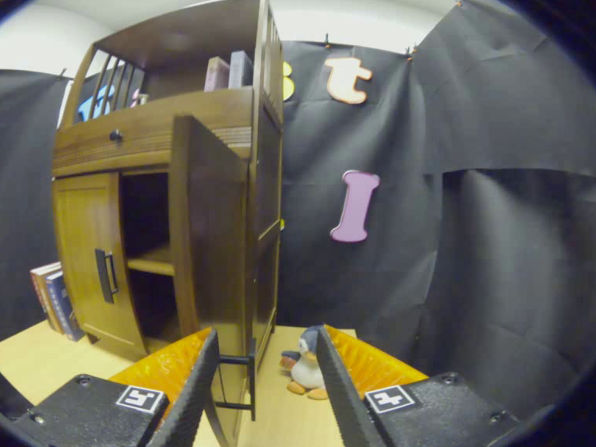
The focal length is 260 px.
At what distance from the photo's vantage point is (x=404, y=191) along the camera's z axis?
0.90 metres

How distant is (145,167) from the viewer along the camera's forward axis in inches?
15.21

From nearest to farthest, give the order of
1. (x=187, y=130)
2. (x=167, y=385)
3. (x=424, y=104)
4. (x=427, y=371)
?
1. (x=167, y=385)
2. (x=187, y=130)
3. (x=427, y=371)
4. (x=424, y=104)

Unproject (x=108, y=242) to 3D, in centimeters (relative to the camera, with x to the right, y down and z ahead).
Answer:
(-40.6, 4.3, 42.1)

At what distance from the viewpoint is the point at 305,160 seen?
0.88 metres

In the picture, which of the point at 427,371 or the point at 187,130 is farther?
the point at 427,371

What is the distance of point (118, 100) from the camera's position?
24.44 inches

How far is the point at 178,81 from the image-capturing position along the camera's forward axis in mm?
707

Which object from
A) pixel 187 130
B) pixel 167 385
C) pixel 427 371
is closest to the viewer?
pixel 167 385

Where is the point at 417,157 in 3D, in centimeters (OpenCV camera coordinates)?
(49.0, -30.1, 89.0)

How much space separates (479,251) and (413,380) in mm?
663

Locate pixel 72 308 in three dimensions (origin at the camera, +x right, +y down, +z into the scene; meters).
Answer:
(-0.717, 0.309, 0.501)

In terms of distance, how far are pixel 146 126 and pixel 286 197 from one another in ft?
1.85

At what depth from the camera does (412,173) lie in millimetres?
894

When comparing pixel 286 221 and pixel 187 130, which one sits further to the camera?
pixel 286 221

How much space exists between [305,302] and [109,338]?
2.345 feet

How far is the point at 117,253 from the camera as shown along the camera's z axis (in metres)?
0.42

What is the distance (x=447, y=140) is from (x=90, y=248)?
111.7cm

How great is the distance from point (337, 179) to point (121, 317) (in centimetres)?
84.7

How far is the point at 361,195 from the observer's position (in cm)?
89.6

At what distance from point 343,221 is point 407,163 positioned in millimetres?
375

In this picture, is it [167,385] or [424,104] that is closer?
[167,385]

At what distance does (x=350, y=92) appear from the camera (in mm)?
868
